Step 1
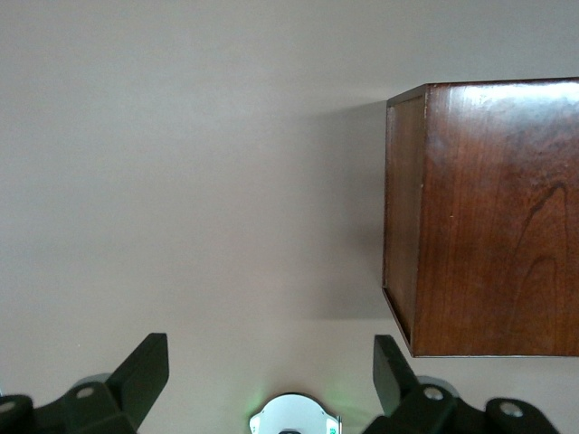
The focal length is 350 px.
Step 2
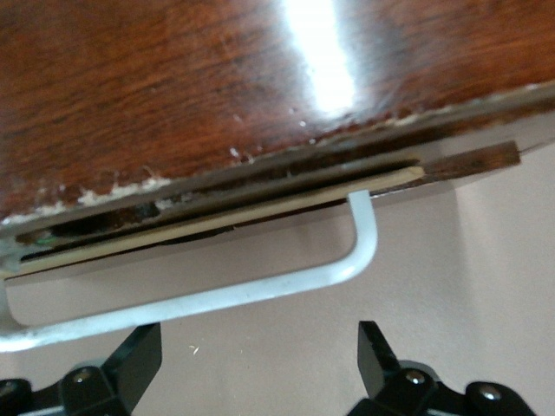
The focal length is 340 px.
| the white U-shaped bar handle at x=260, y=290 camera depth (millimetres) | 122 |
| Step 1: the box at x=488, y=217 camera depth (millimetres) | 414 |
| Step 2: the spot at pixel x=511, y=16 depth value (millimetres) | 64 |
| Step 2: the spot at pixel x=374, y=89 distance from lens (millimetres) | 66 |
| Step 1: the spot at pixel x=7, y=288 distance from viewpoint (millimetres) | 708 |
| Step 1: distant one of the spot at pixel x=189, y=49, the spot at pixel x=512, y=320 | spot at pixel x=189, y=49 |
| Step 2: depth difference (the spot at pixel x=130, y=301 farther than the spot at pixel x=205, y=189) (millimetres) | 210 |
